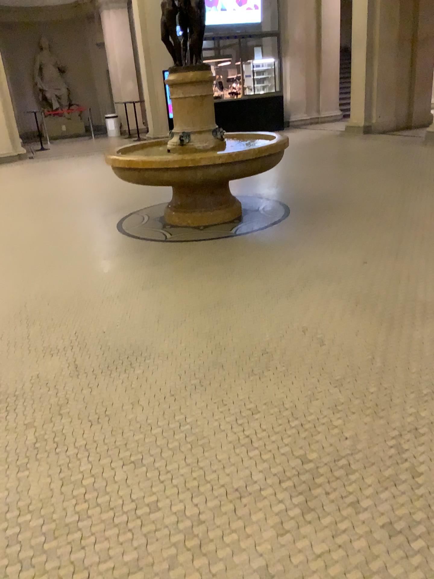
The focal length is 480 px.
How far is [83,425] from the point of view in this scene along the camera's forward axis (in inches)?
85.0

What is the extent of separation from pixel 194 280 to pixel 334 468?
2.07 meters

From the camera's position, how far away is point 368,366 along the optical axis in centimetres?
240

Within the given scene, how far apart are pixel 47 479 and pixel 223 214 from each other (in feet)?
10.9

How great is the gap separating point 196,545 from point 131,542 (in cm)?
22

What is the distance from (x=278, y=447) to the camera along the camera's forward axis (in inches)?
75.6

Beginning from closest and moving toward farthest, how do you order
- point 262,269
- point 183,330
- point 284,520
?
point 284,520 → point 183,330 → point 262,269

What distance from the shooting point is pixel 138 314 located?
3.19 m

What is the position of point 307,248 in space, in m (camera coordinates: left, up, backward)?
(-0.78, 0.29, -4.09)

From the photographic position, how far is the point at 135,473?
1.86m

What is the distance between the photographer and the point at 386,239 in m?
4.13

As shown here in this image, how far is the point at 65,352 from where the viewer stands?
2.80 meters

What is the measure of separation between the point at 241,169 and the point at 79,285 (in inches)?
76.3

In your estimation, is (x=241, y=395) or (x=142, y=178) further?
(x=142, y=178)

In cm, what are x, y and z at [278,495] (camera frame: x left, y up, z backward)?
(-22, -75, -170)

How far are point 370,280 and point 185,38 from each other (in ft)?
10.3

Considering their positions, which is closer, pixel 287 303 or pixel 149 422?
pixel 149 422

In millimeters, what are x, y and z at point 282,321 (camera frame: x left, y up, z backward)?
(-404, -231, -2920)

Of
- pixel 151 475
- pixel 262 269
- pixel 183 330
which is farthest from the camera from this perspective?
pixel 262 269

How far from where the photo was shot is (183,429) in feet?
6.80

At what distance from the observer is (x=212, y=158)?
453cm

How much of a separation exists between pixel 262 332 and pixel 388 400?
0.87 meters

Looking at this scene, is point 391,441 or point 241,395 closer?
point 391,441
